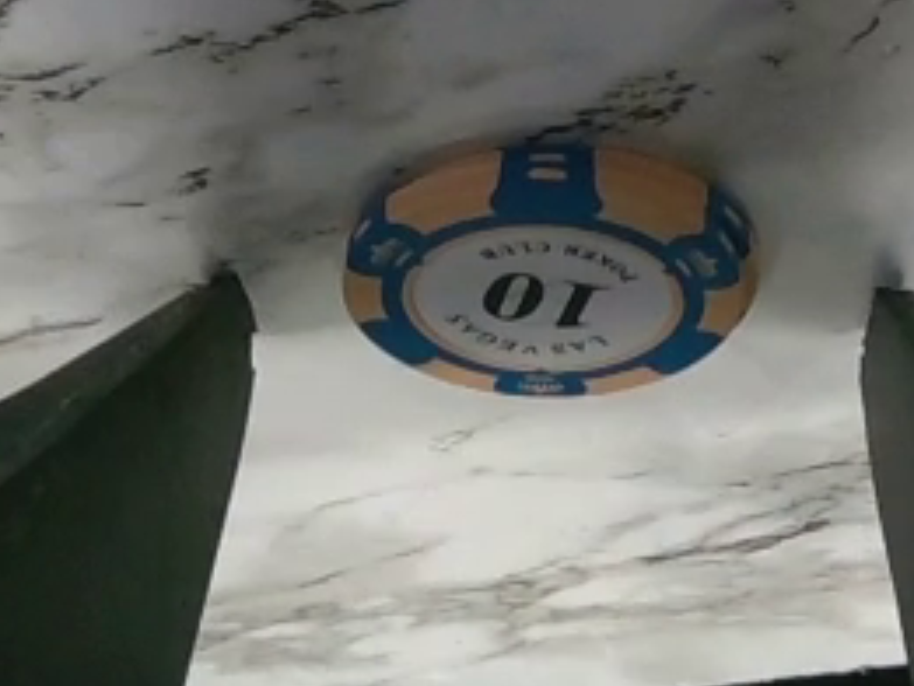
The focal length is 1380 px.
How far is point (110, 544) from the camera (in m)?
0.11
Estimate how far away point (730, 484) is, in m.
0.19
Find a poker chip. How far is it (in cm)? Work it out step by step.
Pixel: (523, 271)
Endpoints: (344, 267), (754, 267)
Apparent size = 754 − 344 = 410 px
Actual size ≈ 4.0 cm
Depth = focal length × actual size ÷ apparent size = 1380 × 4.0 ÷ 410 = 13.5 cm
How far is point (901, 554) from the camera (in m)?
0.13
